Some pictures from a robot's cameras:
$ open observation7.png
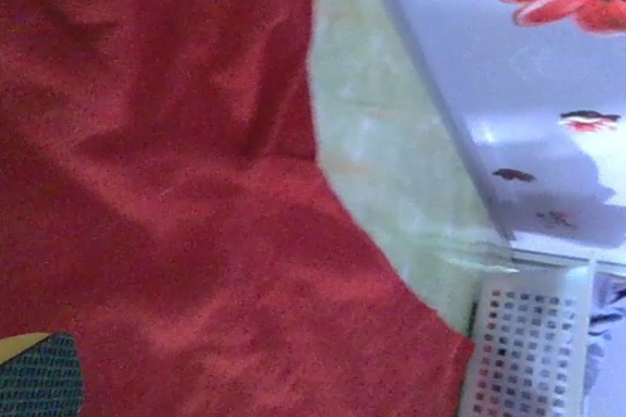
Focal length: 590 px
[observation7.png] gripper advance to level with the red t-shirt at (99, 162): 5.8 cm
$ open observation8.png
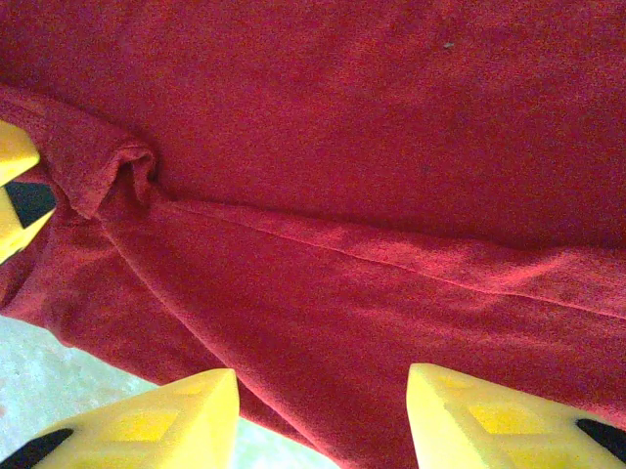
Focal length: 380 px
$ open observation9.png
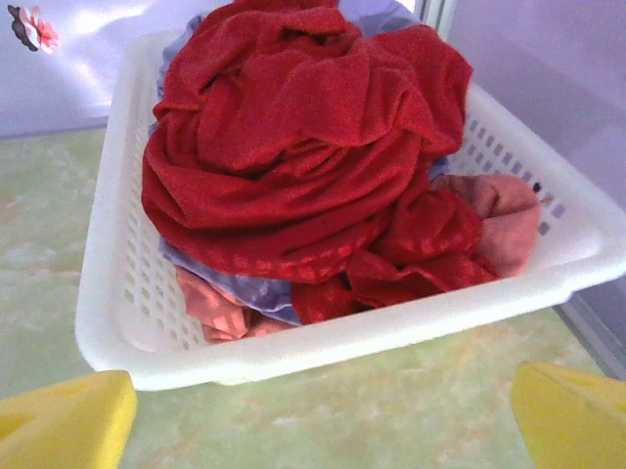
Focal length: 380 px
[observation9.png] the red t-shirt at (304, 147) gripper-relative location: 0.8 cm left, 2.7 cm up and 14.6 cm forward
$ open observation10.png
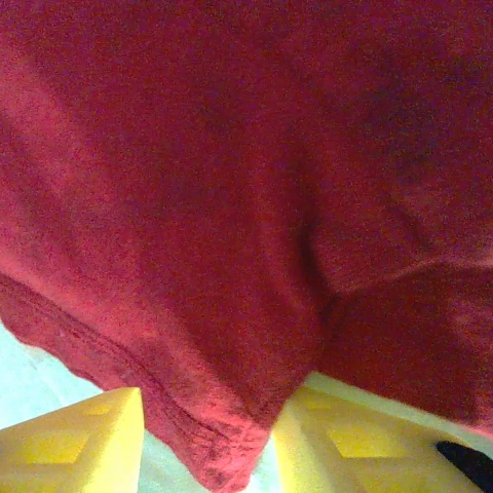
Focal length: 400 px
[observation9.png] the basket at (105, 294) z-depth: 15.8 cm
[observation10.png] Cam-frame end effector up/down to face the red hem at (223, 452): down
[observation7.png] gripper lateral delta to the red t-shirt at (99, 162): 6.7 cm left
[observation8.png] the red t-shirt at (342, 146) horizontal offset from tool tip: 0.9 cm right
